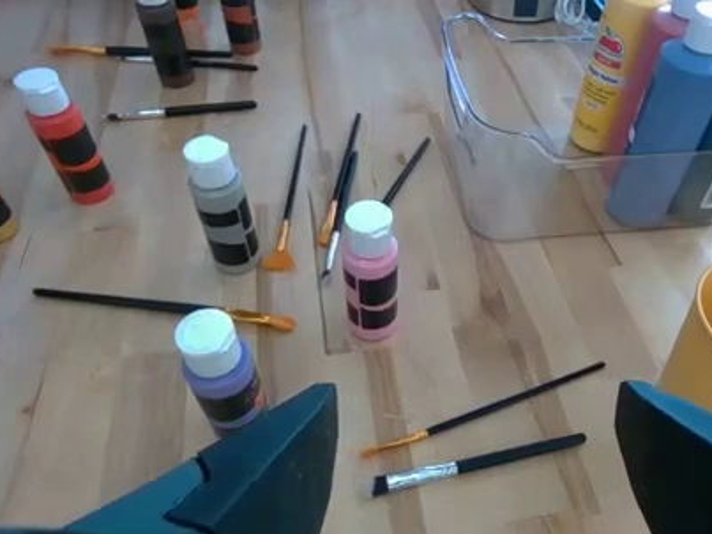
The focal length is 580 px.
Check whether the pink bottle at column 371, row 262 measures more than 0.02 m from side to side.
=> yes
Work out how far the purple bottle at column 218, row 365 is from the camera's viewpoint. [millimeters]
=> 268
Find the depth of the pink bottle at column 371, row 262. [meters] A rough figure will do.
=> 0.33
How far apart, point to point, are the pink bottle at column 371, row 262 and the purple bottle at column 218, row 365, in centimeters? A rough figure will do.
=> 10
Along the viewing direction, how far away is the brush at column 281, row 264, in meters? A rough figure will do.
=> 0.42
